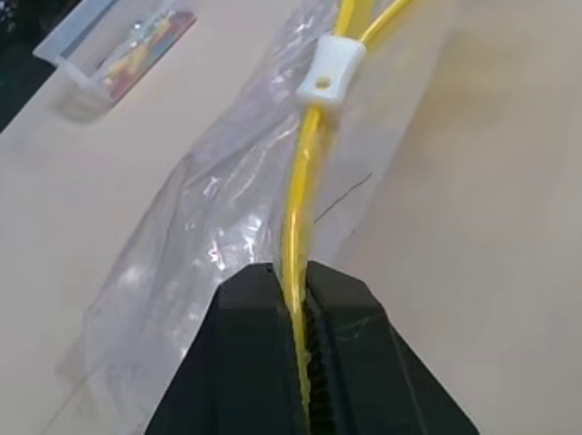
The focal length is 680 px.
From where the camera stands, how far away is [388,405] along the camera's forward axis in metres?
0.067

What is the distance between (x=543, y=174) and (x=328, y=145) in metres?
0.087

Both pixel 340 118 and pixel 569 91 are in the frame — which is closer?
pixel 340 118

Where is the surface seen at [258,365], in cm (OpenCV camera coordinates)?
(-0.3, 1.6, 7.0)

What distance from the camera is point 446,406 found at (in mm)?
70

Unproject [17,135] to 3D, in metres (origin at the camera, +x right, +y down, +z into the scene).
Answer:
(-0.247, -0.075, 0.588)

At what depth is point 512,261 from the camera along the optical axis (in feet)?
0.508

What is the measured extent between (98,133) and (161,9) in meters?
0.098

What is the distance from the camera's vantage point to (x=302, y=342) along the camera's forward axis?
0.082 m

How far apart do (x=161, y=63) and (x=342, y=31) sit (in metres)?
0.391

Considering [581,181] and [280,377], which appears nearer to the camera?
[280,377]

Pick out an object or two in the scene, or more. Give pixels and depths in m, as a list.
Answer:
- small white slider [330, 74]: 0.095 m

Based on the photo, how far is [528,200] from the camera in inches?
6.51

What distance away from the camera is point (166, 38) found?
0.420m

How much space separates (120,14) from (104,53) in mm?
31

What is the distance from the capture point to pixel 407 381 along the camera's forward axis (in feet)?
0.233

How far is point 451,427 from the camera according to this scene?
2.69 inches
